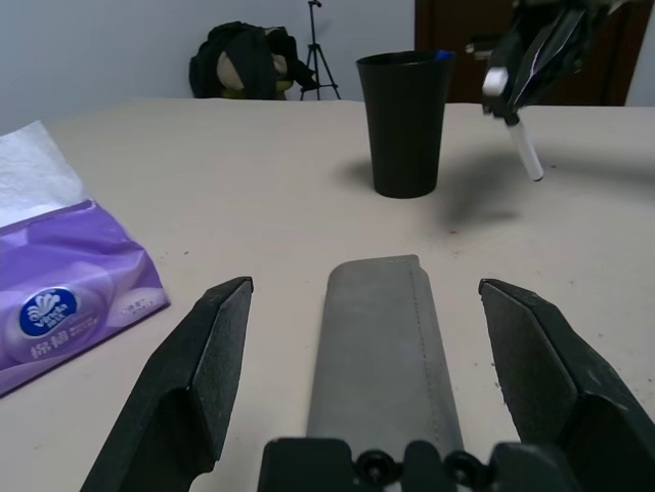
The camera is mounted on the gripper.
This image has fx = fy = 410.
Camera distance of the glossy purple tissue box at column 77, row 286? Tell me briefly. Roughly 8.4 inches from the viewpoint.
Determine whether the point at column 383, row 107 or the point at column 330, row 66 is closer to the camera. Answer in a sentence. Pretty sure it's the point at column 383, row 107.
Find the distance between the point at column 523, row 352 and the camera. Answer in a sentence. I'd estimate 3.6 inches.
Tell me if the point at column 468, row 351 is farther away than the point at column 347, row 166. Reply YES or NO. NO
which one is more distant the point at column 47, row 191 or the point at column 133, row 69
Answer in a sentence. The farther one is the point at column 133, row 69.
